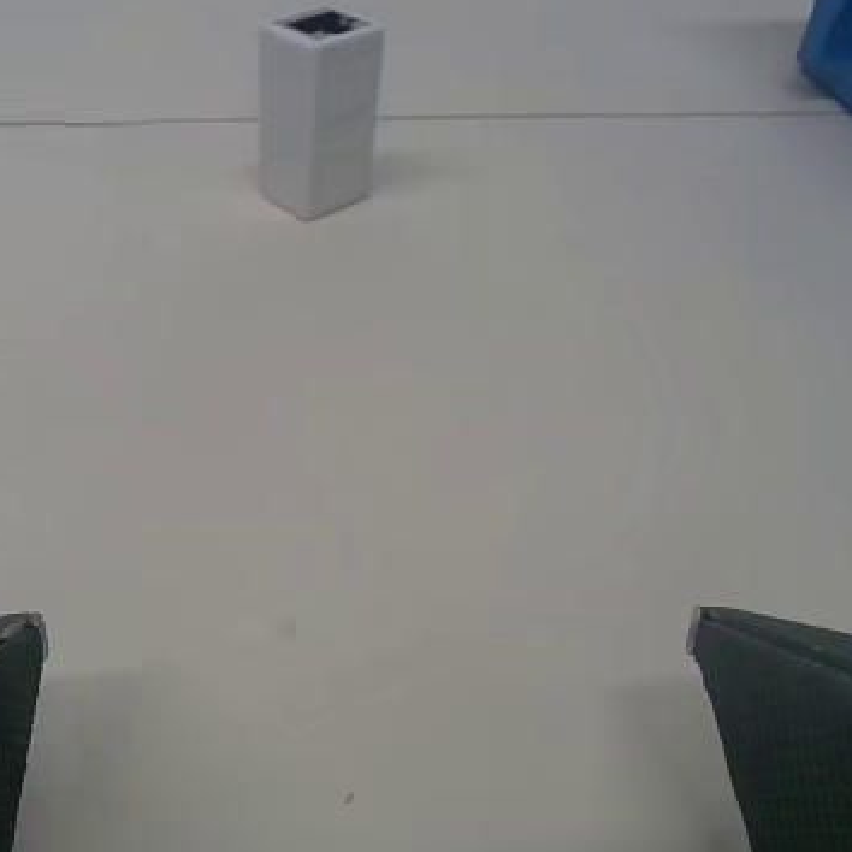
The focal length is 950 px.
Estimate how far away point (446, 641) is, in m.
0.119
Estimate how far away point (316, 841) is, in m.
0.102
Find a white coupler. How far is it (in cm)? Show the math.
Position in the image: (323, 111)
Endpoints: (258, 114), (379, 114)
Span in the image = 379 - 258 = 121 px
Actual span ≈ 2.4 cm
Depth = focal length · actual span / span in the image = 950 · 2.4 / 121 = 18.8 cm
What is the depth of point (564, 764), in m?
0.108
